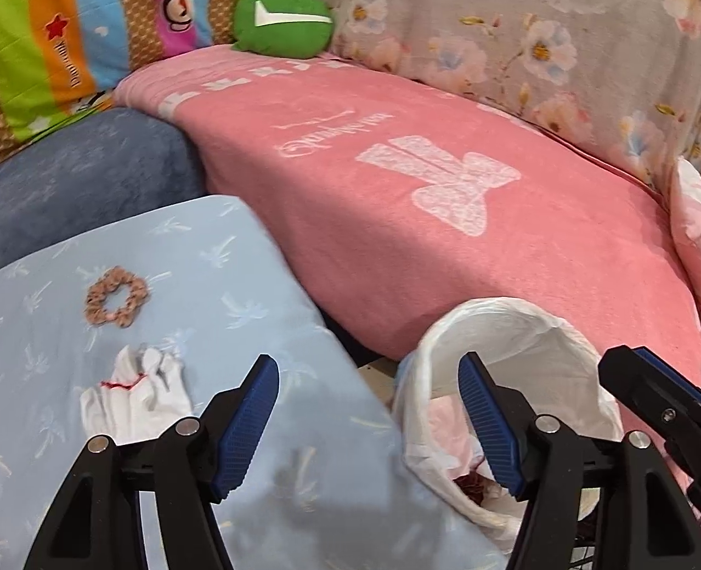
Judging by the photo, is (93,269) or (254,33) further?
(254,33)

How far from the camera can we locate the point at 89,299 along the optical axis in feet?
0.911

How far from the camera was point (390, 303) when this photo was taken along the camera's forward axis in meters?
0.463

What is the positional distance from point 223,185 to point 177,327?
15.09 inches

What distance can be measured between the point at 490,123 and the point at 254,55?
0.738 m

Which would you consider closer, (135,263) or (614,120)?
(135,263)

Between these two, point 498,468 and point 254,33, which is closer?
point 498,468

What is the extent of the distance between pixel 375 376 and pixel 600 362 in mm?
472

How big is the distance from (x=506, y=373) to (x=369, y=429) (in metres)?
0.246

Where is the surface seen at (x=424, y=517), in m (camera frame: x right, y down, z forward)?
(0.055, 0.183, 0.215)

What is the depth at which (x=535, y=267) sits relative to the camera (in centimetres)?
37.6

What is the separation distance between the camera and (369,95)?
27.71 inches

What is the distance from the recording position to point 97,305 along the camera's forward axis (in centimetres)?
27.9

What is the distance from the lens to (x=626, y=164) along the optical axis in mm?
646

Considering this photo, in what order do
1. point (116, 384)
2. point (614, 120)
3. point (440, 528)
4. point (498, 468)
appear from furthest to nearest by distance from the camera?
point (614, 120) > point (116, 384) > point (440, 528) > point (498, 468)

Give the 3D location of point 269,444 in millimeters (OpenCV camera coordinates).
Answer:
(-65, 127, 242)

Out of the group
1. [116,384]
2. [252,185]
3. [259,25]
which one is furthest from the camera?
[259,25]

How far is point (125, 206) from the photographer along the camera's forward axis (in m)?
0.557

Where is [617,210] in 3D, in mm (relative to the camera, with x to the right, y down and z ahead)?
(560, -152, 532)

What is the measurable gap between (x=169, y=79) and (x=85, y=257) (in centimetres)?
61.1

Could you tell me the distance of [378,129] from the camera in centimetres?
57.2

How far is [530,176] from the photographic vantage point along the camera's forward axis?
54.5 cm

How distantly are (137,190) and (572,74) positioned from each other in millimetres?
1062
